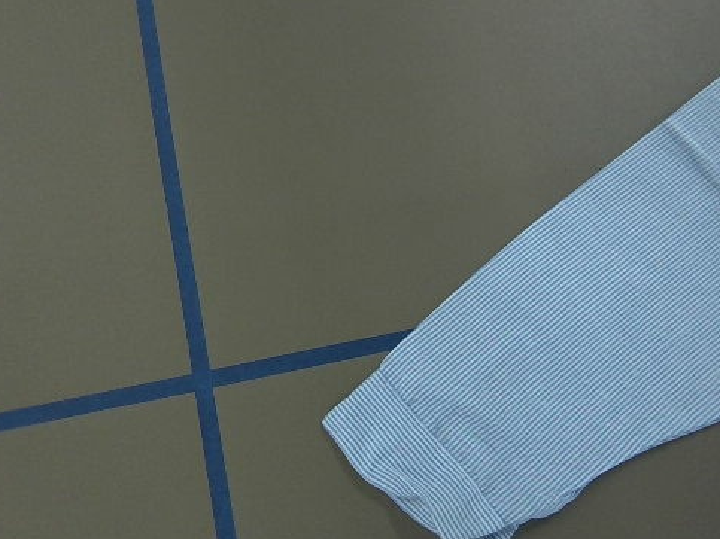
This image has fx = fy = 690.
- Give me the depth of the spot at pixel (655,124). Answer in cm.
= 43.3
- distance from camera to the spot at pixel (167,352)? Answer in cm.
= 39.0
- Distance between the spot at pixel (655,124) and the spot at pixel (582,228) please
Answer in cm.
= 9.0
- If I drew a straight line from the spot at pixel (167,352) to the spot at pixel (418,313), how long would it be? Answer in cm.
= 14.2
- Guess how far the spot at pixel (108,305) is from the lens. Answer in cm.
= 39.5
